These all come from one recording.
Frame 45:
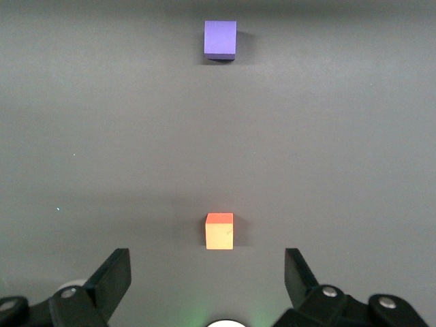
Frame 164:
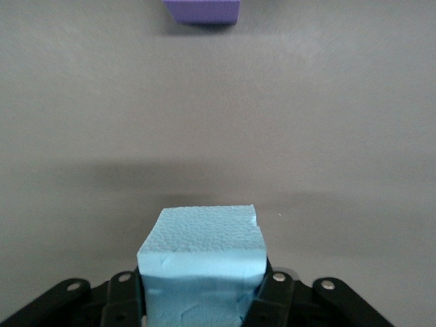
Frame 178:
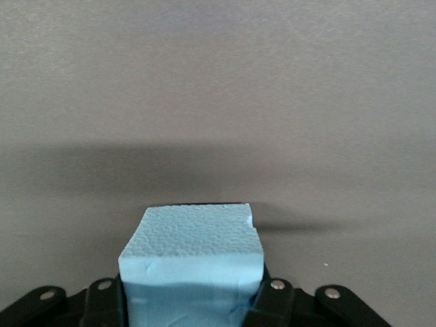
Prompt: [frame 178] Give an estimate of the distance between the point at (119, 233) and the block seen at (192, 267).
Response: Estimated: 8.5 cm.

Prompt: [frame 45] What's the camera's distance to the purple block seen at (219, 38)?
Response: That's 51.6 cm.

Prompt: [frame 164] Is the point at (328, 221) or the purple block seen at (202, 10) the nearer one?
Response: It looks like the purple block seen at (202, 10) is nearer.

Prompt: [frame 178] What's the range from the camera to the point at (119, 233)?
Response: Looks like 18.8 cm.

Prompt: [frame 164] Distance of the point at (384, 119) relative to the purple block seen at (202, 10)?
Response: The distance is about 21.3 cm.

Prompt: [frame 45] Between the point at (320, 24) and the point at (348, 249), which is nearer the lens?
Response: Looks like the point at (320, 24).

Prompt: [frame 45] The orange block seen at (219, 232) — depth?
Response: Estimated at 59.1 cm.

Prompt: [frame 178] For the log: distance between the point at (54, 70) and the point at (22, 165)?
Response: Roughly 6.3 cm in a straight line.

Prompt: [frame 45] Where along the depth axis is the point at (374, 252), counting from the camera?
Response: About 63.8 cm.

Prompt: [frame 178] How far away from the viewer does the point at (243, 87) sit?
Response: Depth: 16.7 cm.

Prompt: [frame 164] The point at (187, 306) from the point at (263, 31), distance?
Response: About 24.7 cm apart.

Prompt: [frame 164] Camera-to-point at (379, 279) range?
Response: It's about 31.7 cm away.

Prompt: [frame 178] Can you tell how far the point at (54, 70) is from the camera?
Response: Maybe 16.6 cm.

